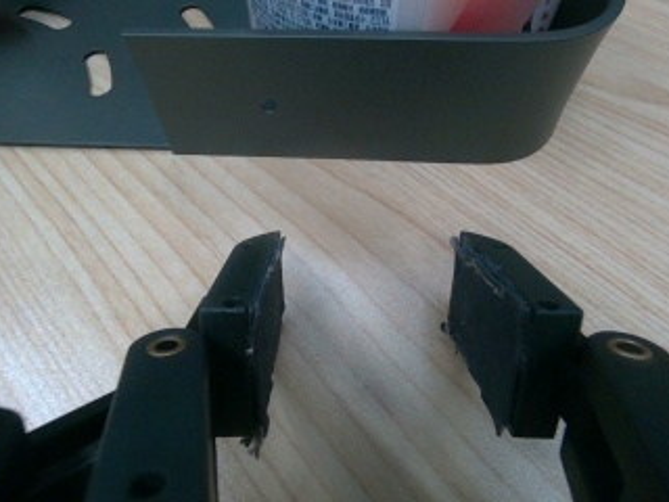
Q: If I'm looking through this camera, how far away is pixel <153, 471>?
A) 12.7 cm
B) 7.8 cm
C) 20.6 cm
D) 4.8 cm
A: D
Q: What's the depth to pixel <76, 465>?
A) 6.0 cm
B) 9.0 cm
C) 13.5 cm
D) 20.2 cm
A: A
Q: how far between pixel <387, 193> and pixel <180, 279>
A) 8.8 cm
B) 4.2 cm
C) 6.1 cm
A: C
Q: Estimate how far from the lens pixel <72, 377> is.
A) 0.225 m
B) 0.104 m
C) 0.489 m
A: B
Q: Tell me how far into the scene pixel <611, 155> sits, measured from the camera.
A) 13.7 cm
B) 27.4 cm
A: A
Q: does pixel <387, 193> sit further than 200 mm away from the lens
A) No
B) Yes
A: A
